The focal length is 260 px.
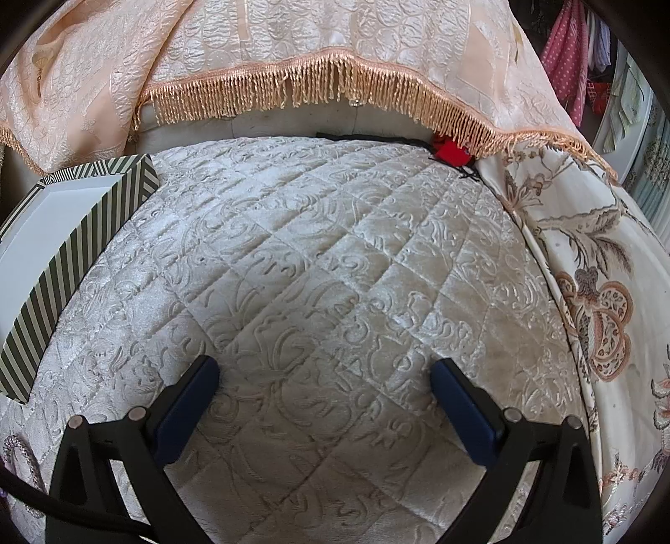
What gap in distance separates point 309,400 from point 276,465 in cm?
3.1

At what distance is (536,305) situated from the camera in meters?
0.145

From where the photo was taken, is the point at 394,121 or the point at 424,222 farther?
the point at 394,121

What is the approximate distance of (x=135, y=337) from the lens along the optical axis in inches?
4.29

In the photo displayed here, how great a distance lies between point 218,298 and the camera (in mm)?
125

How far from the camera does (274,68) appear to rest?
0.181 m

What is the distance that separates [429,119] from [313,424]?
0.319 metres

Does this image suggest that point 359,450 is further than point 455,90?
No

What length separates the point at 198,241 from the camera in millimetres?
149

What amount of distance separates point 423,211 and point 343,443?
165mm

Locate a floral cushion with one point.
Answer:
(606, 293)

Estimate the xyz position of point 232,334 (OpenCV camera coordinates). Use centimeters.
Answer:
(-4.3, 2.3, 11.5)

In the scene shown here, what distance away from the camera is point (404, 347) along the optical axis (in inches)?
4.51

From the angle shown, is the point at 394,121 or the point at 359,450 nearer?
the point at 359,450

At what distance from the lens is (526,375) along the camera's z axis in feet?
0.358

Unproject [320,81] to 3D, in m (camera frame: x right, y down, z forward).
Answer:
(-0.003, -0.198, 0.189)

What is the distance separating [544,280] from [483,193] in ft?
0.389

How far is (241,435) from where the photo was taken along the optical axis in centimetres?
8.8
